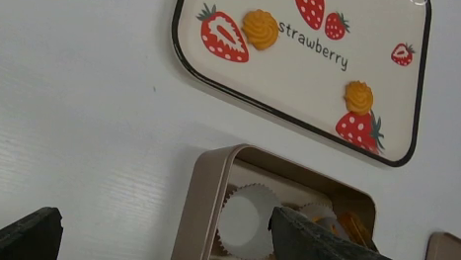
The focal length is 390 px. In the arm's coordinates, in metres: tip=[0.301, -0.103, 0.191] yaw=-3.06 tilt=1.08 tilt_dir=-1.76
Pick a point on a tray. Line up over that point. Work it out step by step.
Tray: pixel (257, 78)
Going straight down, the gripper lands at: (73, 217)
Gap right in the image ≈ 0.178 m
Gap up in the image ≈ 0.142 m
Image right, in the arm's axes = (cos(yaw), sin(yaw)) = (cos(-3.06), sin(-3.06)) = (-0.997, -0.082)
Image up, in the arm's axes = (-sin(yaw), cos(yaw)) = (0.082, -0.997)
Move = gap right × image right + gap up × image up = 0.178 × (-0.997, -0.082) + 0.142 × (0.082, -0.997) = (-0.166, -0.156) m
Goal = tip + move = (0.301, -0.103) + (-0.166, -0.156) = (0.135, -0.259) m
Length of the move = √((-0.166)² + (-0.156)²) = 0.228 m
Lined up before the move (within 0.02 m)? 0.228 ≥ 0.02, so no
